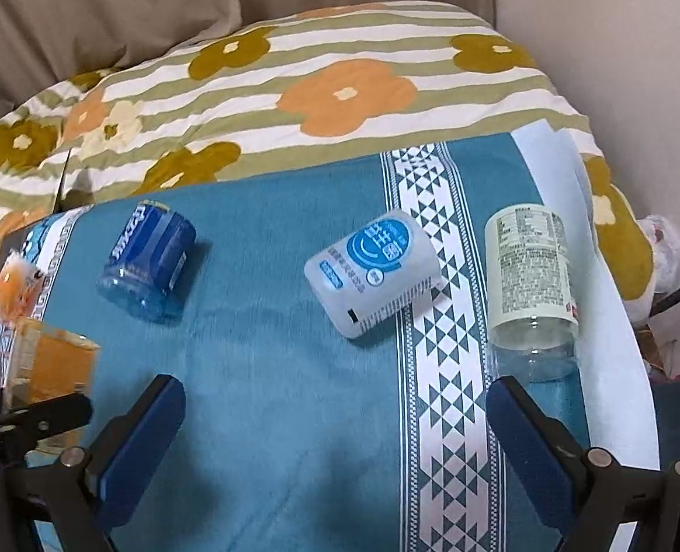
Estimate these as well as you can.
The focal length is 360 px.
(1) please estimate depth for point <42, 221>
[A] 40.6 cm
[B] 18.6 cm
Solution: [A] 40.6 cm
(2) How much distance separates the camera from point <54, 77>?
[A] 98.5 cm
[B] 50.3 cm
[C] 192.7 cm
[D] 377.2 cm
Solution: [A] 98.5 cm
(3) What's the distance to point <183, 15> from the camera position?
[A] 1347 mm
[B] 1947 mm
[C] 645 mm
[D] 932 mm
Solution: [D] 932 mm
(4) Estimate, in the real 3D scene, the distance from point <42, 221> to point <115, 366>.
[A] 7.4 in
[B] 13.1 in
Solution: [B] 13.1 in
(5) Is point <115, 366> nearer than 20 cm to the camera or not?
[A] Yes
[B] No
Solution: [B] No
